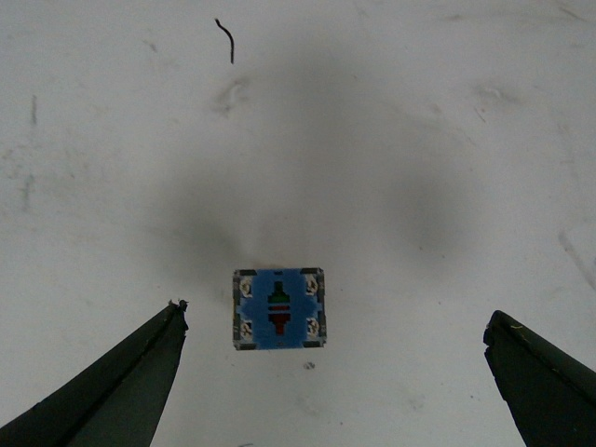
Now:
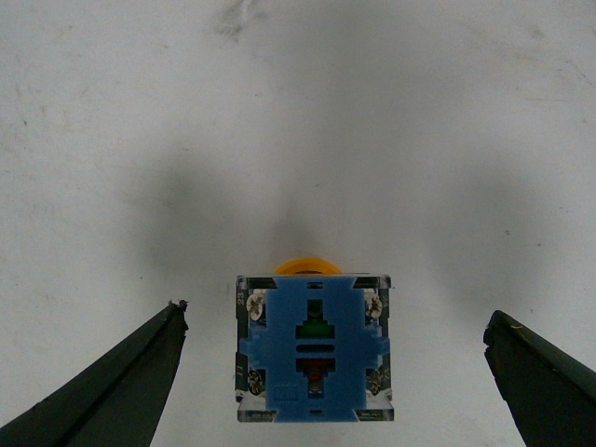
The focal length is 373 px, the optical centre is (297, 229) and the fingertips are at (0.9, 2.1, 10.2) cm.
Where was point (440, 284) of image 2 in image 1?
[375, 286]
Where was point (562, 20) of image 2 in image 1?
[453, 101]
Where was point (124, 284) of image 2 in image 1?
[146, 292]
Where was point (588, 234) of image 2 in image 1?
[477, 249]
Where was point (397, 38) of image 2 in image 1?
[341, 114]
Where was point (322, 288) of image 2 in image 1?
[282, 274]
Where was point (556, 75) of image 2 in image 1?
[450, 139]
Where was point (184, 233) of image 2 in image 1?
[190, 253]
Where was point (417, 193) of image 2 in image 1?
[356, 222]
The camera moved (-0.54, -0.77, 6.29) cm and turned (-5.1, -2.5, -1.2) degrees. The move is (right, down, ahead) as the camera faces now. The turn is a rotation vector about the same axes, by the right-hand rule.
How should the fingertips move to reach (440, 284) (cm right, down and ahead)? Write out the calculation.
Match in image 1: (375, 286)
Lens distortion: small
Without the rotation = (375, 286) rotated by (5.1, 2.5, 1.2) degrees = (390, 255)
Parallax in x = 390 - 440 = -50 px
Pixels from centre = 390 - 297 = 93 px
Depth = (focal length × move right - pixels from centre × move ahead) / parallax = (373 × (-0.54) - 93 × 6.29) / (-50) = (-201.42 - 584.97) / (-50) = -786.39 / (-50) = 15.7 cm
Right of the camera = (x - centre x) × depth / focal length = (440 - 297) × 15.7 / 373 = 6.0 cm
Down from the camera = (y - centre y) × depth / focal length = (284 - 229) × 15.7 / 373 = 2.3 cm
From the fingertips = (right, down, depth) - fingertips = (6.0, 2.3, 15.7) - (0.9, 2.1, 10.2) = (5.1, 0.2, 5.5) cm
Between the fingers? no
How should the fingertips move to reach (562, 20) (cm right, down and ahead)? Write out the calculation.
Match in image 1: (453, 101)
Lens distortion: small
Without the rotation = (453, 101) rotated by (5.1, 2.5, 1.2) degrees = (482, 63)
Parallax in x = 482 - 562 = -80 px
Pixels from centre = 482 - 297 = 185 px
Depth = (focal length × move right - pixels from centre × move ahead) / parallax = (373 × (-0.54) - 185 × 6.29) / (-80) = (-201.42 - 1163.65) / (-80) = -1365.07 / (-80) = 17.1 cm
Right of the camera = (x - centre x) × depth / focal length = (562 - 297) × 17.1 / 373 = 12.1 cm
Down from the camera = (y - centre y) × depth / focal length = (20 - 229) × 17.1 / 373 = -9.6 cm
From the fingertips = (right, down, depth) - fingertips = (12.1, -9.6, 17.1) - (0.9, 2.1, 10.2) = (11.2, -11.7, 6.9) cm
Between the fingers? no
